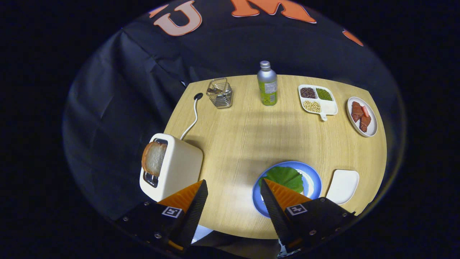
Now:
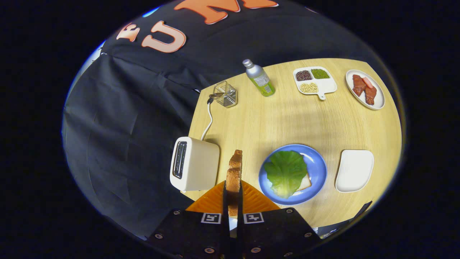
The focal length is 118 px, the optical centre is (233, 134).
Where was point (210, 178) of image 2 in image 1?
hidden
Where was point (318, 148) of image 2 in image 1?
[313, 165]
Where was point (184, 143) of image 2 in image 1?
[164, 141]
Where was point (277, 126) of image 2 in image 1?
[274, 139]
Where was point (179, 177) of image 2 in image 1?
[154, 184]
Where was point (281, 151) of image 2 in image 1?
[278, 167]
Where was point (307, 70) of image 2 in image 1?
[312, 88]
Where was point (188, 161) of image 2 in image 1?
[168, 165]
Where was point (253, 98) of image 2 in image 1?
[251, 104]
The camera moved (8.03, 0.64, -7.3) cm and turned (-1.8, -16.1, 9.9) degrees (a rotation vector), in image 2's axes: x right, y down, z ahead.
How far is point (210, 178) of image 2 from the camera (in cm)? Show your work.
Match in image 1: hidden, so can't triangulate
Estimated depth ≈ 42.7 cm
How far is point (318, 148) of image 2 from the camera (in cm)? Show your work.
Match in image 1: (313, 165)
Lens distortion: too large to triangulate
Estimated depth ≈ 28.5 cm
